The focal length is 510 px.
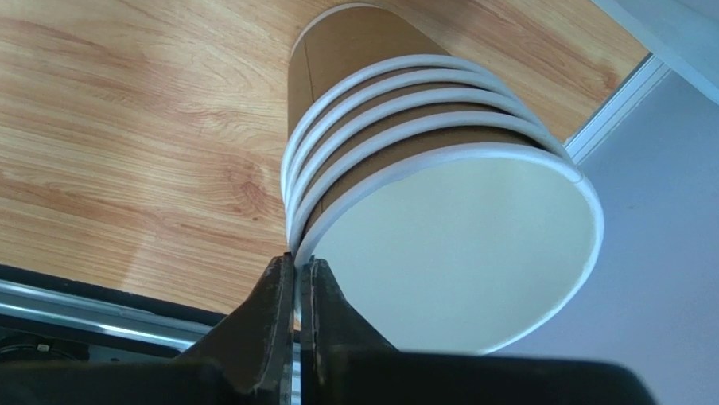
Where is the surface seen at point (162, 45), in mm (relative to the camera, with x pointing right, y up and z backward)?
(-93, 74, -233)

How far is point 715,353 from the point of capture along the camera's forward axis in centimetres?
28.6

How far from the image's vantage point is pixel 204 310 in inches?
14.45

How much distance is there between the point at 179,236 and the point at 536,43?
229mm

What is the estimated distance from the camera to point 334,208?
12.7 centimetres

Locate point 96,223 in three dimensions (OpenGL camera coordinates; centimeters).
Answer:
(-15.8, -1.2, -29.1)

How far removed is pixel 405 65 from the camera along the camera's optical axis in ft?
0.508

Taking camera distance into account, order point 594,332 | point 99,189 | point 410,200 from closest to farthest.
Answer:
point 410,200, point 99,189, point 594,332

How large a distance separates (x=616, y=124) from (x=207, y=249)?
0.858 feet

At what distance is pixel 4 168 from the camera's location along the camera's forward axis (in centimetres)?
25.6

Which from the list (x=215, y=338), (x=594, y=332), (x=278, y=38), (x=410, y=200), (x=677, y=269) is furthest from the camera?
(x=594, y=332)

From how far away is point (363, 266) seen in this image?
176 mm

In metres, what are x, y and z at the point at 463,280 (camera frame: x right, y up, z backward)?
(0.035, -0.027, -0.183)

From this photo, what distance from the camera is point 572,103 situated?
300 millimetres

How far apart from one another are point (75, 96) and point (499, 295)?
21.4cm

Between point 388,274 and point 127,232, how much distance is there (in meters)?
0.195

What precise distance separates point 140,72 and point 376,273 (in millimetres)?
154

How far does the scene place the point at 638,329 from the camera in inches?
12.65

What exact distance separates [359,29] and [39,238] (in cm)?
23.3

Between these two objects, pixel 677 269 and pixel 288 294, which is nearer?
pixel 288 294

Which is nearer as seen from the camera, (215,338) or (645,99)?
(215,338)

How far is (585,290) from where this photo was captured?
0.355m
